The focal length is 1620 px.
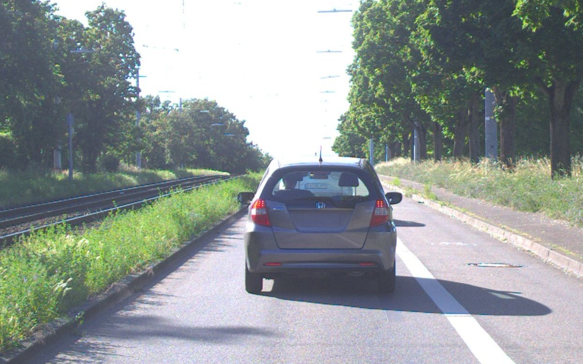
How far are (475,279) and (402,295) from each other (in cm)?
294

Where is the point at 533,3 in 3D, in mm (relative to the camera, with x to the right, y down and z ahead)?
(5381, -3964, 35876)

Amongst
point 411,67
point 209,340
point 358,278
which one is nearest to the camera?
point 209,340

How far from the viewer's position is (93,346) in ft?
41.5

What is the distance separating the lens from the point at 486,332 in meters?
13.8

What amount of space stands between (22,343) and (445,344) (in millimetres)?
3429

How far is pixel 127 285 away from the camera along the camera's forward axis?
16811 mm

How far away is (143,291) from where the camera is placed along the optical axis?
58.3 ft

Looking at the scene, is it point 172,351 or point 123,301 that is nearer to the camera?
point 172,351

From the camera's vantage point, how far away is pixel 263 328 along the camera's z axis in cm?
1402

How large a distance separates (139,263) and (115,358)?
21.5 ft

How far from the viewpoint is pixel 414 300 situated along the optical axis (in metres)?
16.8

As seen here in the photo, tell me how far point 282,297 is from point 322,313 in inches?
76.0

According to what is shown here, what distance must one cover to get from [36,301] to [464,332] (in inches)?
144

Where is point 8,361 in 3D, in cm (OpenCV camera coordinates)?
(-186, 117, 1070)

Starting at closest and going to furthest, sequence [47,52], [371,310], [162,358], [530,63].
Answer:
1. [162,358]
2. [371,310]
3. [530,63]
4. [47,52]

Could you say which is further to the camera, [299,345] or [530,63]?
[530,63]

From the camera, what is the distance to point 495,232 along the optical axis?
31.1 meters

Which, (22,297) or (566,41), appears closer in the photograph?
(22,297)

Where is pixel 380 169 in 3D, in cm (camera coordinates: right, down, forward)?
(94, -13, 1718)

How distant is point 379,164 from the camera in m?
17.2

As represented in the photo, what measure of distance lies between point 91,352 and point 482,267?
1013 centimetres

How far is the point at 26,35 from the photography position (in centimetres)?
7276
